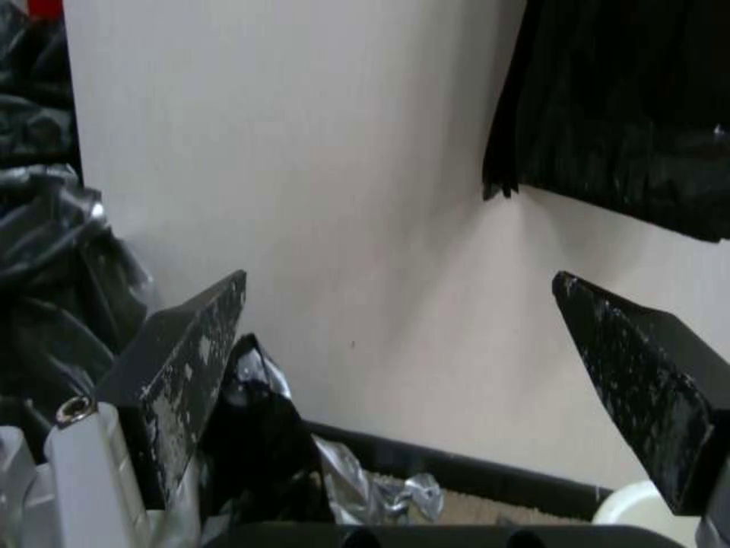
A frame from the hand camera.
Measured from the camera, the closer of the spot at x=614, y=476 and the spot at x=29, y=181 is the spot at x=29, y=181.
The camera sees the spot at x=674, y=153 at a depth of 13.5 inches.
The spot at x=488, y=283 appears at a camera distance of 18.8 inches.
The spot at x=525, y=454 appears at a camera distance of 21.9 inches.
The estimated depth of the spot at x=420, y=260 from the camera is 18.7 inches.
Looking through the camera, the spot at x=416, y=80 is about 16.0 inches away.
